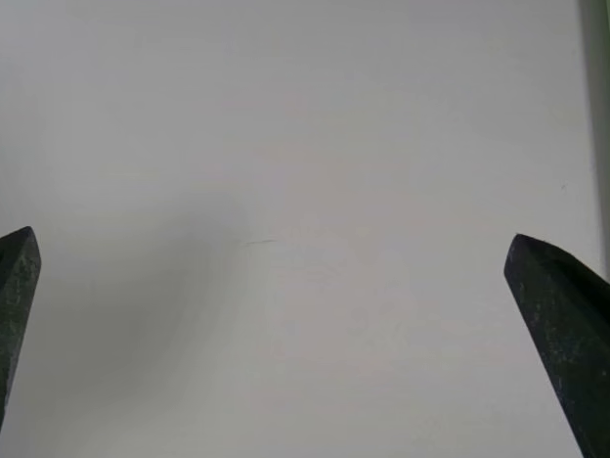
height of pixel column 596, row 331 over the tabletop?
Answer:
16.0 centimeters
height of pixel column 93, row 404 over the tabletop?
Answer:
0.0 centimeters
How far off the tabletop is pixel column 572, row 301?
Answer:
15.5 centimeters
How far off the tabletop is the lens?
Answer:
25.6 centimeters
